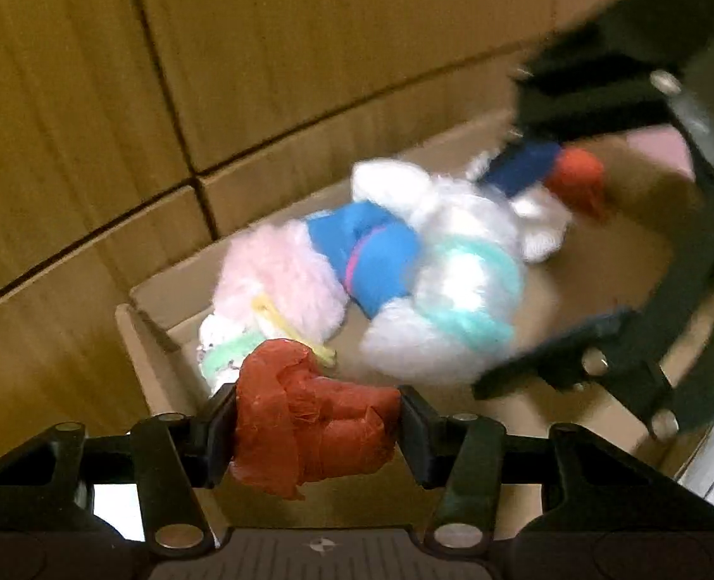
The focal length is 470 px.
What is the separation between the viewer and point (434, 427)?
4.08 inches

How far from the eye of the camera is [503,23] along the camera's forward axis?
27.2 centimetres

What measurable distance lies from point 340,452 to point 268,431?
0.77 inches

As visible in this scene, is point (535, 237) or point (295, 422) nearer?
point (295, 422)

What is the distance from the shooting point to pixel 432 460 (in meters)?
0.096

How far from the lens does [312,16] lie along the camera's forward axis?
0.190 m

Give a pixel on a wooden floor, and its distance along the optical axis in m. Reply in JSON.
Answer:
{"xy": [7, 112], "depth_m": 0.122}

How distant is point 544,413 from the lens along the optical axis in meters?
0.179

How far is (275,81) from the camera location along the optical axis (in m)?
0.198

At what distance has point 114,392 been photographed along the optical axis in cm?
21.9

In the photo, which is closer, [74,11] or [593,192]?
[74,11]

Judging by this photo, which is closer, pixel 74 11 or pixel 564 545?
pixel 564 545

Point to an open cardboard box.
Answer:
[161, 358]

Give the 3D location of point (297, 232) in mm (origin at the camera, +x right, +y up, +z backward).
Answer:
(-28, 26, -216)

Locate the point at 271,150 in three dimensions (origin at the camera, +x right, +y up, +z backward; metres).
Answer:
(-0.041, 0.067, -0.218)

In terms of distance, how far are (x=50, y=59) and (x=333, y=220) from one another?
5.59 inches

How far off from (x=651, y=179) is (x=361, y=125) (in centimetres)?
18.1

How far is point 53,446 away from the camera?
3.00 inches

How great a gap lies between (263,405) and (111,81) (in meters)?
0.130
